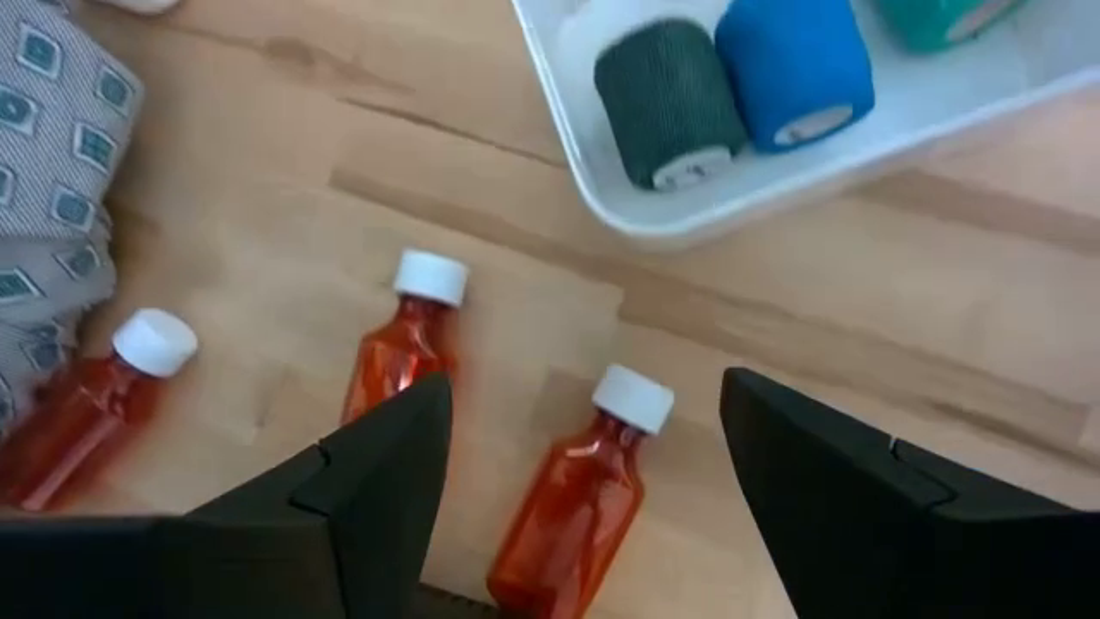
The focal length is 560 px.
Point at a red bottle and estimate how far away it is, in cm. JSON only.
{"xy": [581, 504], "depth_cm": 22.7}
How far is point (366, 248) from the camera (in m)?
0.269
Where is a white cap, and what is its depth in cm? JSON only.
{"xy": [631, 398], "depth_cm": 23.0}
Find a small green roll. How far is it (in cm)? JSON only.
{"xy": [662, 85], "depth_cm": 20.6}
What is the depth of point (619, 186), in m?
0.249
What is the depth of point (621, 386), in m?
0.233
